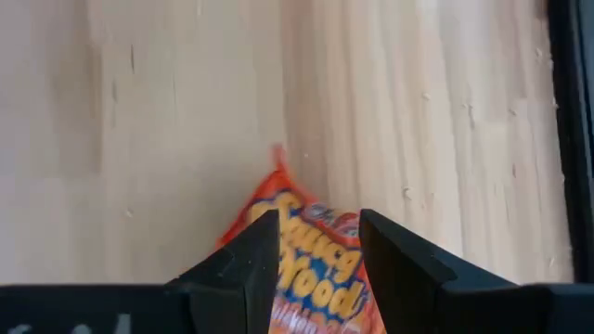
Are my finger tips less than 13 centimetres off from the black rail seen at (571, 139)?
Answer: No.
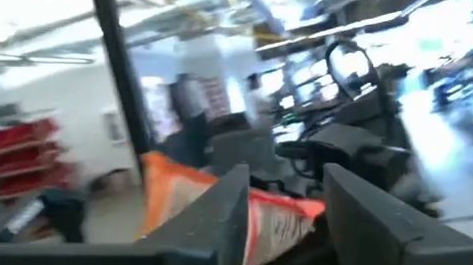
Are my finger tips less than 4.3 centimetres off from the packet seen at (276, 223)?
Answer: No.
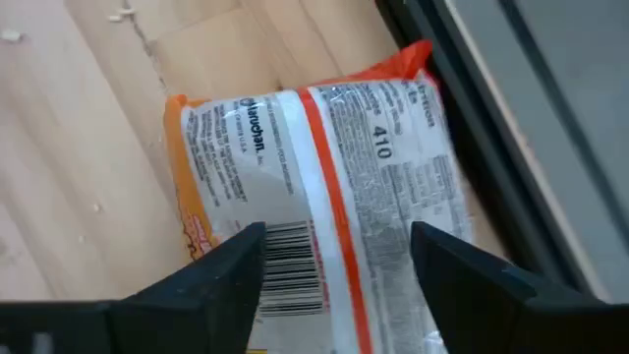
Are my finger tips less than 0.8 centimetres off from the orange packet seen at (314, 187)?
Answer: No.
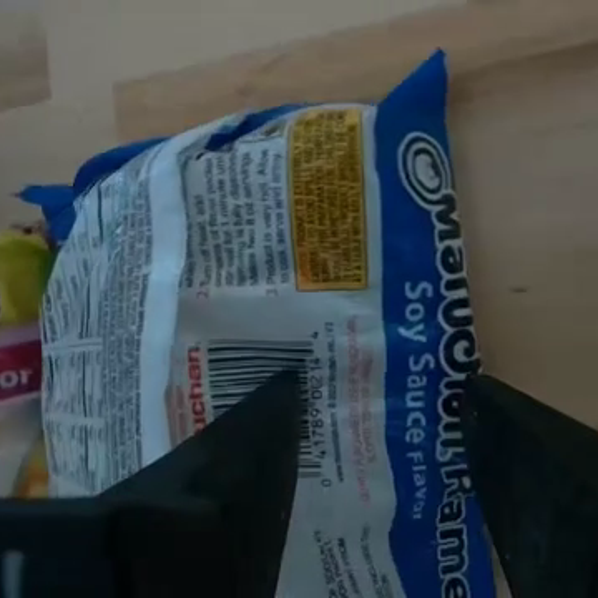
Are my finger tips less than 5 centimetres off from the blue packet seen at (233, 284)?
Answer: Yes.
